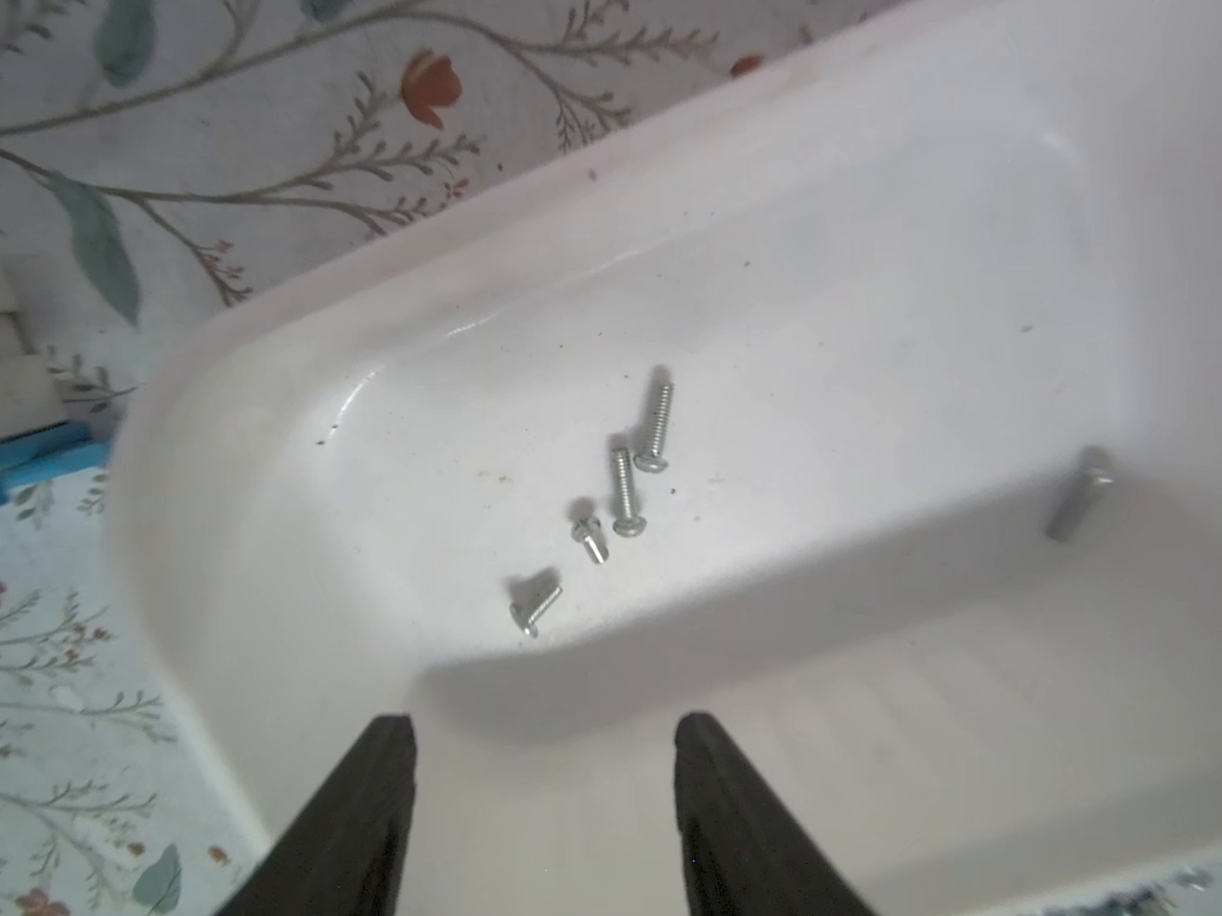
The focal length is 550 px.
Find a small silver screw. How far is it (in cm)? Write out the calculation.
Position in the image: (630, 525)
Edges: (628, 449), (629, 536)
Size in the image = √((629 - 628)² + (536 - 449)²) = 87 px
Actual size ≈ 2.4 cm
Depth = focal length · actual size / size in the image = 550 · 2.4 / 87 = 15.2 cm
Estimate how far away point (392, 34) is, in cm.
13.1
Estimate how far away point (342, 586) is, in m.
0.166
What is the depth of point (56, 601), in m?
0.175
